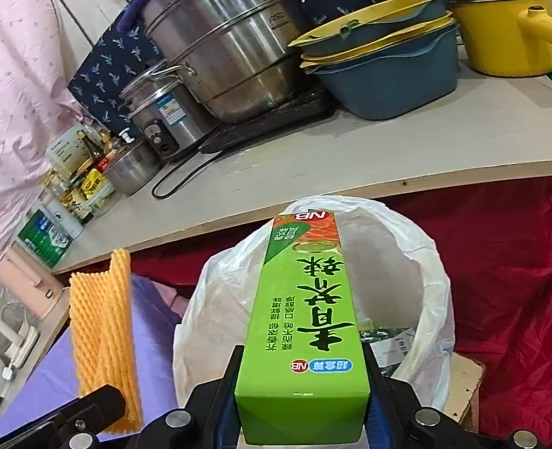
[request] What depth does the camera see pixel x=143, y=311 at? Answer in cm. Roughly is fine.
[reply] Roughly 47 cm
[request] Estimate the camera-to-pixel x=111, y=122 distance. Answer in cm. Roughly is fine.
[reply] Roughly 126 cm
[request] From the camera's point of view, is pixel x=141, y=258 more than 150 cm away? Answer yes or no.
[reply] No
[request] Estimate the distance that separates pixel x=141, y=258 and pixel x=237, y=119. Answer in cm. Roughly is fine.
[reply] Roughly 37 cm
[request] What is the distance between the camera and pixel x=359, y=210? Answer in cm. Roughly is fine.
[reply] Roughly 30 cm
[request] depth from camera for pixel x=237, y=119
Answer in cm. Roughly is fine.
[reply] Roughly 61 cm
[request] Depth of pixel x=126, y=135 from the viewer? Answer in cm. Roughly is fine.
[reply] Roughly 119 cm
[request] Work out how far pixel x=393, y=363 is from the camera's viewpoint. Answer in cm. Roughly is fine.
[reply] Roughly 29 cm
